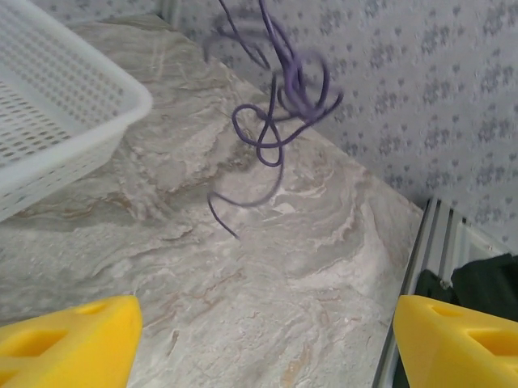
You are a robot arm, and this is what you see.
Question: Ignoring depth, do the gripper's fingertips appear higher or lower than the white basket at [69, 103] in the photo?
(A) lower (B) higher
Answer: A

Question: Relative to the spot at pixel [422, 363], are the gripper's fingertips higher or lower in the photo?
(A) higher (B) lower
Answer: A

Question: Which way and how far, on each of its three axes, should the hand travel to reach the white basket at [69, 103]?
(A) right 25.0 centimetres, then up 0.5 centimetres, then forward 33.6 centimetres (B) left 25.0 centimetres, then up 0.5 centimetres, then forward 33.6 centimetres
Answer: B

